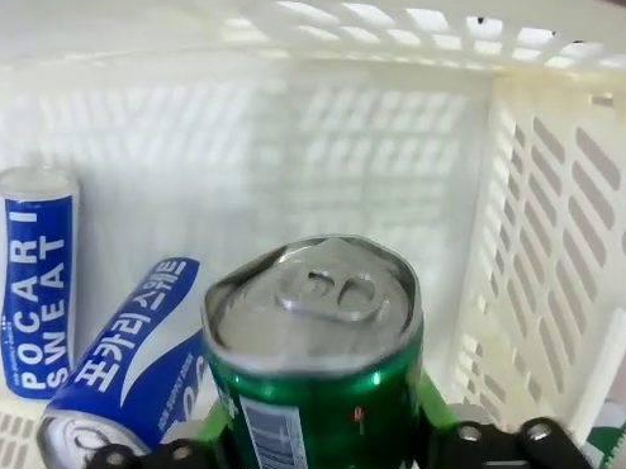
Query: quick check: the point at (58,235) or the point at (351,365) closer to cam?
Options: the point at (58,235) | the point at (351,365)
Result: the point at (351,365)
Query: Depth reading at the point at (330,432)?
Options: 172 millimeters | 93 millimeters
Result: 93 millimeters
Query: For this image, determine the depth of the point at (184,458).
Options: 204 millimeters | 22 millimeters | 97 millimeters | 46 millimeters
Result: 97 millimeters
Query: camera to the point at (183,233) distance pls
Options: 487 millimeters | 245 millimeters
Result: 245 millimeters
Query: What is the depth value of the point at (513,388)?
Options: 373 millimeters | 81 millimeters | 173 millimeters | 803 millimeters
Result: 173 millimeters
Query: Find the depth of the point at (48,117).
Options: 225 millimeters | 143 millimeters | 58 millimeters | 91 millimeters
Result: 225 millimeters
